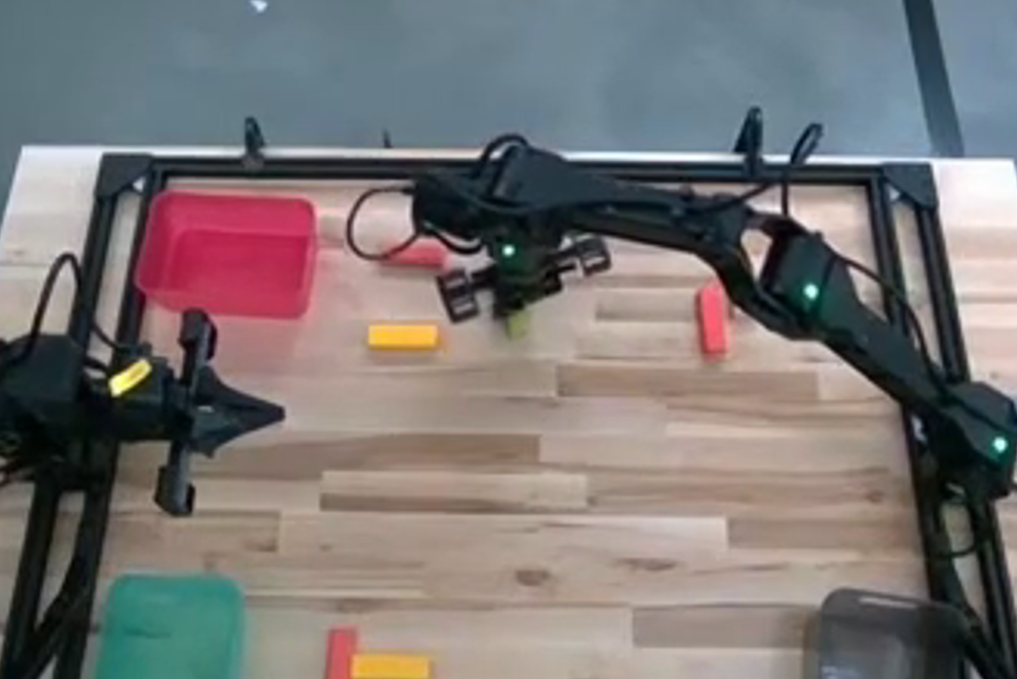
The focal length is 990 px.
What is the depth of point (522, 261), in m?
0.96
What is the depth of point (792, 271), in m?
0.82
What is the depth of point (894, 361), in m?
0.87
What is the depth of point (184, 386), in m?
0.87
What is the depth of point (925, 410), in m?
0.90
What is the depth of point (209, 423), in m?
0.86
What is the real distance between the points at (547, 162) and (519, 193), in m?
0.04
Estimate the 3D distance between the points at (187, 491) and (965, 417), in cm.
70.8
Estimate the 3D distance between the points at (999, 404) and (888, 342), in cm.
14.8
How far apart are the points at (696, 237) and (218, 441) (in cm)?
45.8
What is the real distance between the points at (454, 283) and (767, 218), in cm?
34.3
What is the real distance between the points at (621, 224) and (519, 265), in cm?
15.9
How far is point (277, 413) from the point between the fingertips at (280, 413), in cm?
0.6
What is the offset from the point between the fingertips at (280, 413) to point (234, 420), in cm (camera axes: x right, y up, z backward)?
-3.8, -0.4, 1.5
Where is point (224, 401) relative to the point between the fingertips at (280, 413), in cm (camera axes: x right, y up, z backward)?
-4.7, 1.2, 1.1
